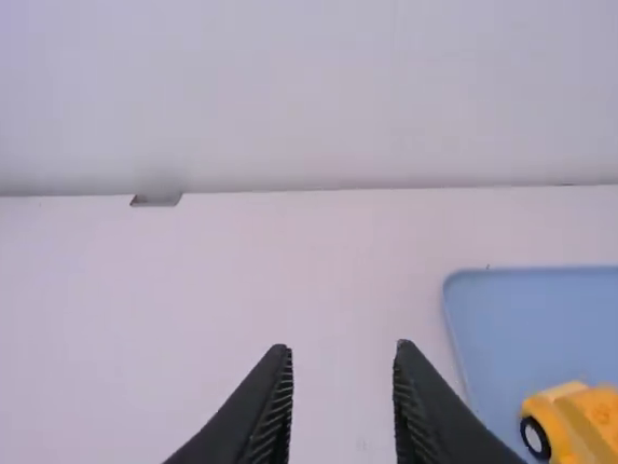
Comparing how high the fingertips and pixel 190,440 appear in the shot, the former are higher.
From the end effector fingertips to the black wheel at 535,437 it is 27 centimeters.
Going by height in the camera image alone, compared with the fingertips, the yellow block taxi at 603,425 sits lower.
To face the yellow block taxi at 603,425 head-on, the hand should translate 16 centimeters to the right and 16 centimeters down.
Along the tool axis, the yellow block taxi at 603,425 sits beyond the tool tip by 10 centimeters.
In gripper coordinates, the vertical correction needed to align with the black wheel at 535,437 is 20 centimeters down.
